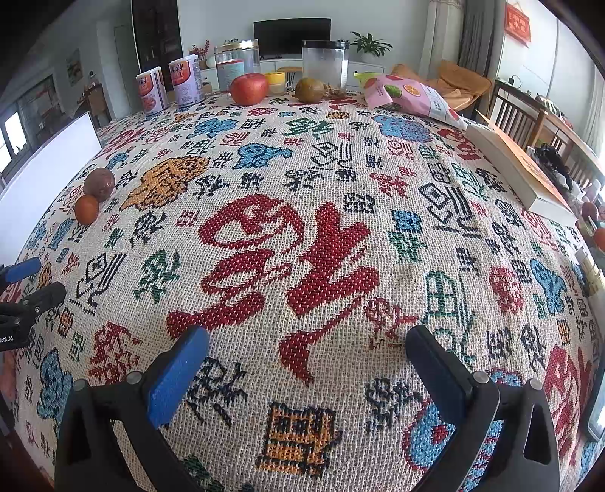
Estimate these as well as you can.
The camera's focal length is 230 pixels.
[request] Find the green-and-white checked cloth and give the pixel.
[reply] not in view
[request] Tell me the distance from the viewpoint to the apple at <248, 89>. Measure in mm. Just the number.
[reply] 296
[request] Is there a snack bag in view?
[reply] yes
